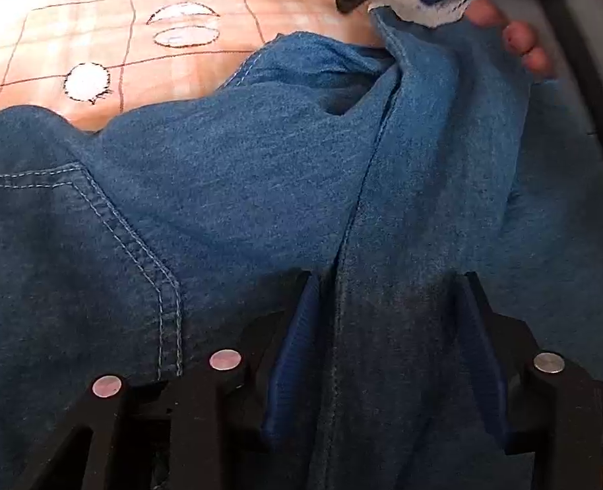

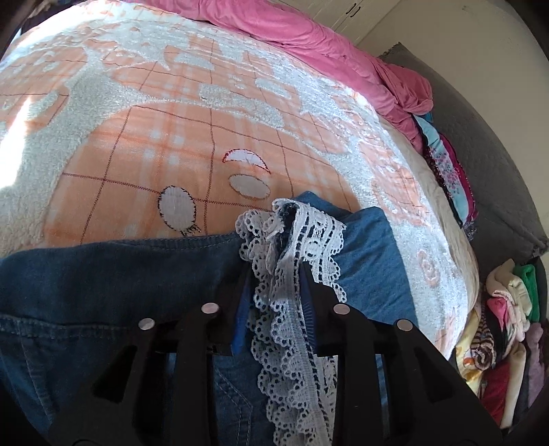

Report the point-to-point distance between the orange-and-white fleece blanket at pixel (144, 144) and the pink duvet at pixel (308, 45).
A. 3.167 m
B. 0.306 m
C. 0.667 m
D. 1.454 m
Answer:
C
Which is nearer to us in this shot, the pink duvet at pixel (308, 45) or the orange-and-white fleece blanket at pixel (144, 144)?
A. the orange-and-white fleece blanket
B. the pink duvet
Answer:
A
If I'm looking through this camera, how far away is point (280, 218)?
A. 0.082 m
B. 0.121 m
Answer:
B
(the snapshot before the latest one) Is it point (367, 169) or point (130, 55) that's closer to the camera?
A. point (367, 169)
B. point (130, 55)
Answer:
A
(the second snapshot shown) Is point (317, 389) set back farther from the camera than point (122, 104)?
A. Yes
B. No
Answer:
B
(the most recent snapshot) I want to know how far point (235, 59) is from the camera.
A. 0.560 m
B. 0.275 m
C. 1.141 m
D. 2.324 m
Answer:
B
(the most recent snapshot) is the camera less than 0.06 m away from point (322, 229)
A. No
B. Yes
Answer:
A
